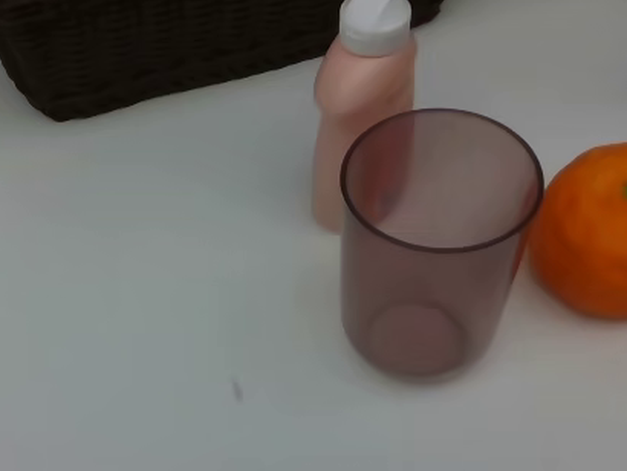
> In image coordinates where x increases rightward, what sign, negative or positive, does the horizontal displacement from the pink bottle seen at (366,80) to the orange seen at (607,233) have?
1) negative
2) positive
2) positive
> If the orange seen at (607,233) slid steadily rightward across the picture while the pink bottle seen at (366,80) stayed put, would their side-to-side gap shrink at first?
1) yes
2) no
2) no
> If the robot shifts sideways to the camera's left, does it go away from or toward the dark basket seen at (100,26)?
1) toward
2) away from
1) toward
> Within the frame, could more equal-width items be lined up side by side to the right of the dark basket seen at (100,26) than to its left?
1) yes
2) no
1) yes
